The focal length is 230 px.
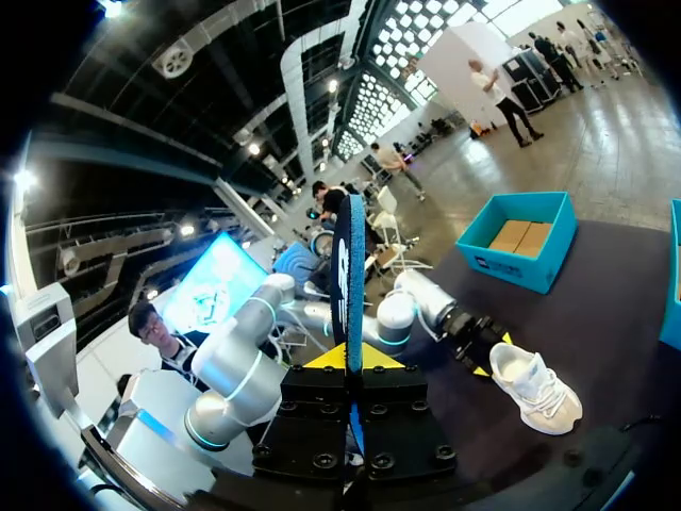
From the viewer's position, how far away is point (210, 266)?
166.3cm

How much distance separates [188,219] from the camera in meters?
5.24

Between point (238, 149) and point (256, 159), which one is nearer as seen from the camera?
point (238, 149)

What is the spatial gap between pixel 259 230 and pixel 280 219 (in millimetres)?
1063

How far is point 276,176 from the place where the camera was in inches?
280.14

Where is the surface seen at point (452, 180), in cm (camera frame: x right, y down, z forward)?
(195.8, -164.0, 401.6)

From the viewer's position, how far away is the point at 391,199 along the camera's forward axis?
10.207 ft

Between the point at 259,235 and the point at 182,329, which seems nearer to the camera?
the point at 182,329

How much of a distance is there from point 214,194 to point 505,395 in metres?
7.61

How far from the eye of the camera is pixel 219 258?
1.70 metres

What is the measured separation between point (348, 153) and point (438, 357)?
791.3 cm

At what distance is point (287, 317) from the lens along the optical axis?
641 millimetres

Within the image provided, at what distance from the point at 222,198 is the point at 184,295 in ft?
17.93

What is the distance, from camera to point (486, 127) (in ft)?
14.61

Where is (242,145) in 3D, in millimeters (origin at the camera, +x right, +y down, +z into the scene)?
(-3317, -3403, 5307)

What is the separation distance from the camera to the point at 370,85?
597.0 cm

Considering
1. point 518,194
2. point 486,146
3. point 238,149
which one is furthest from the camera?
point 238,149

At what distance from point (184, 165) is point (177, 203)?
1254mm

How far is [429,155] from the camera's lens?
6582 mm

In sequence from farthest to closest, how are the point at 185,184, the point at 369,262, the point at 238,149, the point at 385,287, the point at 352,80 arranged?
the point at 352,80
the point at 238,149
the point at 185,184
the point at 385,287
the point at 369,262

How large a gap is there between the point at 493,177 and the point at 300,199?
6.10m

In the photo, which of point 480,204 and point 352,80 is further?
point 352,80

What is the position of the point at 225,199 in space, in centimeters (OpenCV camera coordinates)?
(-400.7, -190.8, 586.4)
